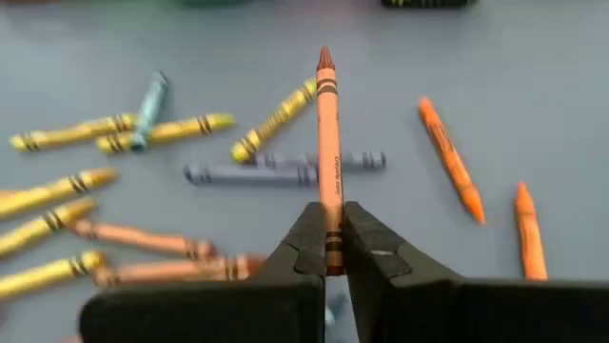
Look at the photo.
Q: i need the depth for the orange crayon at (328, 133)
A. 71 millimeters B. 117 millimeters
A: B
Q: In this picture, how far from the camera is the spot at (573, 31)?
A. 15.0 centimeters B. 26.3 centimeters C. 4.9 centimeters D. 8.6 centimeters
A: B
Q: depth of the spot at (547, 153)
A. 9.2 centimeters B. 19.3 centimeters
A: B
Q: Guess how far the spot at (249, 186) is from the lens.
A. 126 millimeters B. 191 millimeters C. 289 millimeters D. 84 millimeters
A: B
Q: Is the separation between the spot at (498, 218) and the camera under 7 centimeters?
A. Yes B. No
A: B
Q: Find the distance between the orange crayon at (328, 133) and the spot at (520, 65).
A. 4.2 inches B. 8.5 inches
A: B
